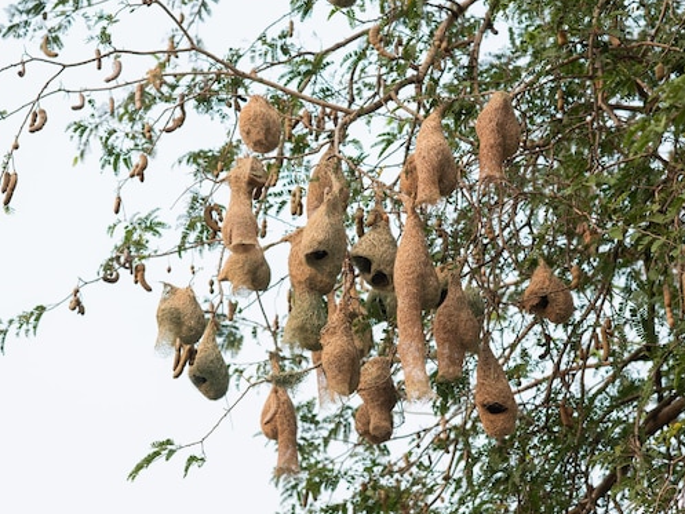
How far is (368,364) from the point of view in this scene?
8.28 meters

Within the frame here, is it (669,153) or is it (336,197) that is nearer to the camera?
(336,197)

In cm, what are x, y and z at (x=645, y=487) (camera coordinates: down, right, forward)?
(64, 85, 881)

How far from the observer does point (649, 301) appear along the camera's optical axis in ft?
30.6

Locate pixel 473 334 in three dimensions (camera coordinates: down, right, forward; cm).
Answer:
(19, 31, 754)

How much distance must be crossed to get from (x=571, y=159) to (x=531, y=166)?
19.9 inches

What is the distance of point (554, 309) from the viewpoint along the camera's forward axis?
28.8 ft

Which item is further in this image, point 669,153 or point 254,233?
point 669,153

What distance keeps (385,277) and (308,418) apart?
17.6 feet

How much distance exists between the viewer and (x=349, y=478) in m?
11.2

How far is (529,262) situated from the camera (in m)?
10.3

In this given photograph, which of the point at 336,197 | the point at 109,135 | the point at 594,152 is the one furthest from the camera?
the point at 109,135

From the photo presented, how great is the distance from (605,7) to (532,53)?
0.28 meters

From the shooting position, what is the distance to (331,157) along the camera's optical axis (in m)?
7.67

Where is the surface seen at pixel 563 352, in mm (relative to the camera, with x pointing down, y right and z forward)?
(304, 706, 10068)

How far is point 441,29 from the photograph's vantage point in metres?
9.91

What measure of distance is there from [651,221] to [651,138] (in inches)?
43.2

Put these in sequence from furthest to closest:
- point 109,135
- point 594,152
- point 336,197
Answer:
1. point 109,135
2. point 594,152
3. point 336,197

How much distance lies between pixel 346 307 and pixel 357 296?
872 mm

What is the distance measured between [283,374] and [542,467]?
7.29 feet

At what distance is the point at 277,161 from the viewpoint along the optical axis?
8.94m

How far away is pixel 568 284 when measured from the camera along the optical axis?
10.0 metres

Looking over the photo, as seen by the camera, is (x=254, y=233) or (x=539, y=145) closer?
(x=254, y=233)
